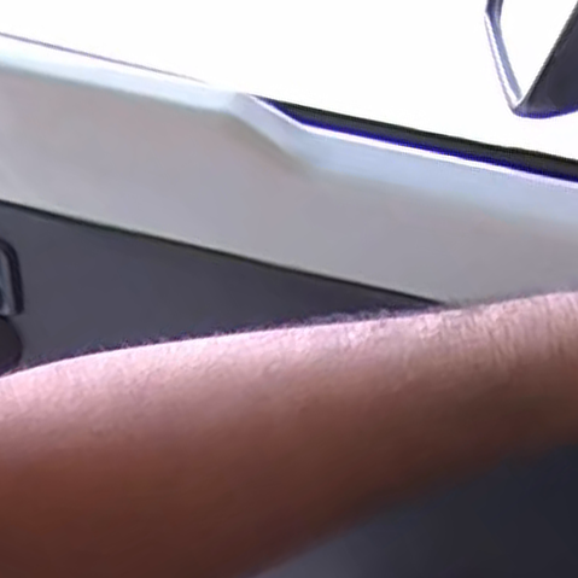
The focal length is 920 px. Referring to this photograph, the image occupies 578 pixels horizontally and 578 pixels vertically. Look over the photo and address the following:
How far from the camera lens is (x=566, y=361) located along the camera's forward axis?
29.8 cm

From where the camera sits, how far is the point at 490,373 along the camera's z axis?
294mm

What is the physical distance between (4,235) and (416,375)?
0.289 metres

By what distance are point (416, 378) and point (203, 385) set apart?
67 millimetres

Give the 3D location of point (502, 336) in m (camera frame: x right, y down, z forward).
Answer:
(0.067, 0.015, 0.303)

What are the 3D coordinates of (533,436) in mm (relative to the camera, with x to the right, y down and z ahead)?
(78, 47, 306)

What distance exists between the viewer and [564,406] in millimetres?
301

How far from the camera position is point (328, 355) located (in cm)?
29.8

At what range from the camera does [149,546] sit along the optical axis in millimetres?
277

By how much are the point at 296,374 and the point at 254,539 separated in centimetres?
5.4

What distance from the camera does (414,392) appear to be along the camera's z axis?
0.291 metres

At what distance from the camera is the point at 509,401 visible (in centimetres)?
29.6

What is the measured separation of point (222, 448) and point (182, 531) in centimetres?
2.9

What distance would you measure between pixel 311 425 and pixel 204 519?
0.144 feet

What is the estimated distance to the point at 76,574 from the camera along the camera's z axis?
0.886 ft

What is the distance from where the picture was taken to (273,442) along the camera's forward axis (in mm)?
281

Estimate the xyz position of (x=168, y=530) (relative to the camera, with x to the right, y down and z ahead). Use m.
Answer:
(-0.037, 0.074, 0.278)
